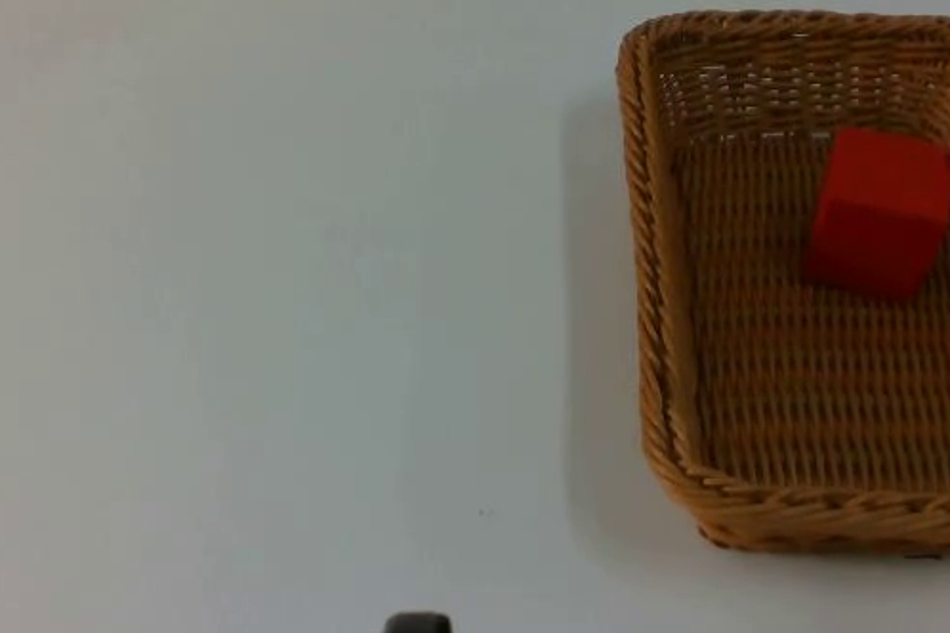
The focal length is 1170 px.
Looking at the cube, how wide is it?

52 mm

